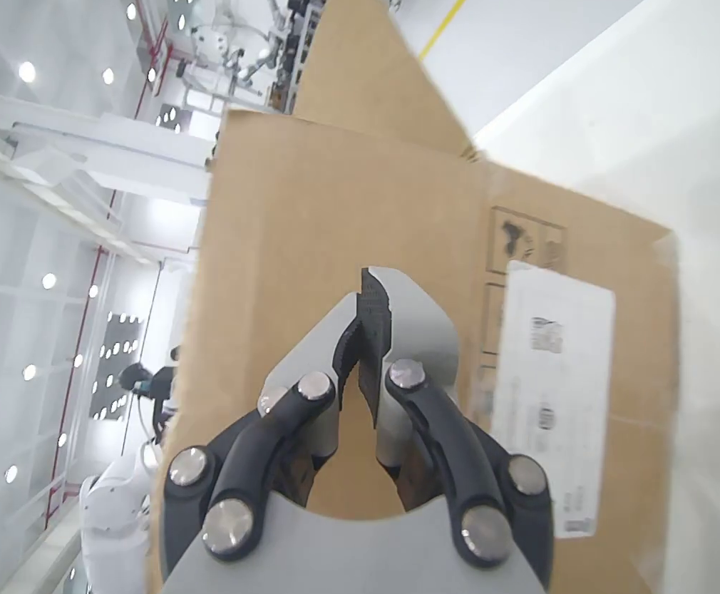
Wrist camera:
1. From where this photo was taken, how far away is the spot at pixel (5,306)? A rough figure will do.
4.5 m
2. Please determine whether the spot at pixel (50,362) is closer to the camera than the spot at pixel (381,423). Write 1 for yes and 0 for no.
0
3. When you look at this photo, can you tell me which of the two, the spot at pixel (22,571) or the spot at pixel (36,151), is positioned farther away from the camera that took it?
the spot at pixel (22,571)
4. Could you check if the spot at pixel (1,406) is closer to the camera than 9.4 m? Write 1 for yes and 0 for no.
1
